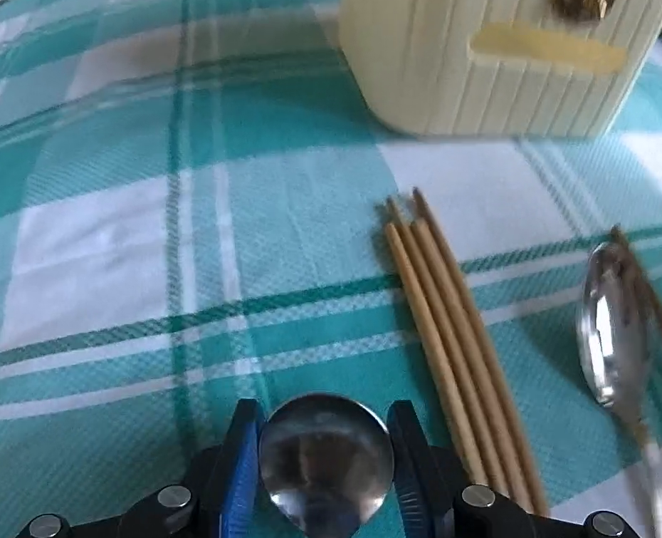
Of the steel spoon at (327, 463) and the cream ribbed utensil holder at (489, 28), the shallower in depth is the steel spoon.
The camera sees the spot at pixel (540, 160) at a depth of 20.9 centimetres.
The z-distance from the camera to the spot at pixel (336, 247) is 17.0 centimetres.
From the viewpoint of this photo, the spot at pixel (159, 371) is 13.9 centimetres away.
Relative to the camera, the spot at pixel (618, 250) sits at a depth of 14.5 centimetres.
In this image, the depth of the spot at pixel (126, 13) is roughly 30.4 centimetres.
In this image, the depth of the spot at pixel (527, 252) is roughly 17.4 centimetres.
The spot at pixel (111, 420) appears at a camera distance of 12.8 centimetres.
